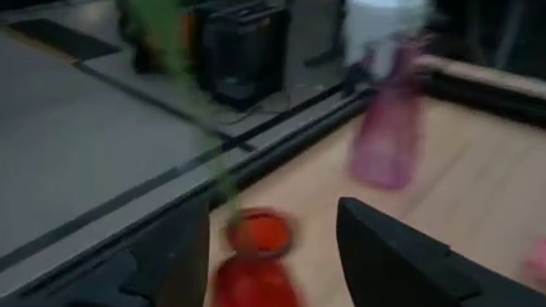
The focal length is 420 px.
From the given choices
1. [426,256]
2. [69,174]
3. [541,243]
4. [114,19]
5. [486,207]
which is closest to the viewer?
[426,256]

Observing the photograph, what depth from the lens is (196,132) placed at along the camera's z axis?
2.136 metres

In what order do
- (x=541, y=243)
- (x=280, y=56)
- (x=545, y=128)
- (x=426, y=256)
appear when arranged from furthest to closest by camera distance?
(x=280, y=56) → (x=545, y=128) → (x=541, y=243) → (x=426, y=256)

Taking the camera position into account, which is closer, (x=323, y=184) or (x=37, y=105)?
(x=323, y=184)

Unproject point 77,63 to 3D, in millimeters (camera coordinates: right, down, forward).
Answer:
(-1407, -650, 2860)

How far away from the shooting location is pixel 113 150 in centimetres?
194.8

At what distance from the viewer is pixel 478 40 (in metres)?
2.693

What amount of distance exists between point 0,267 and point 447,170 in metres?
1.438

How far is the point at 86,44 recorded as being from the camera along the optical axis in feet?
10.486

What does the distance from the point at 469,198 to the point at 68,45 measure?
340.8 centimetres

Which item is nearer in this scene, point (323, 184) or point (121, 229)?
point (121, 229)

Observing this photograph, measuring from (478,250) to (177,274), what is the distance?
0.342 m

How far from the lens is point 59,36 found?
10.903 feet

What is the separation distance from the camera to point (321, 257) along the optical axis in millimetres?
336

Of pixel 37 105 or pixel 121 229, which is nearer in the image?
pixel 121 229

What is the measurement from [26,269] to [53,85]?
1598mm

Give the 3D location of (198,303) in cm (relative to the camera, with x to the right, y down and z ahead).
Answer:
(-1.6, 3.2, 8.9)

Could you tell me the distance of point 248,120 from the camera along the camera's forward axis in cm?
228.2

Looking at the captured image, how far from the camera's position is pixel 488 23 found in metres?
2.630

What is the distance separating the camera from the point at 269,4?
2458 mm

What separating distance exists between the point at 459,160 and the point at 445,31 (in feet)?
9.016

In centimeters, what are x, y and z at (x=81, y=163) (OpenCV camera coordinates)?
(-88.8, 4.4, 185.1)

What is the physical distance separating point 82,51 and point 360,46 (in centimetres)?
206.8
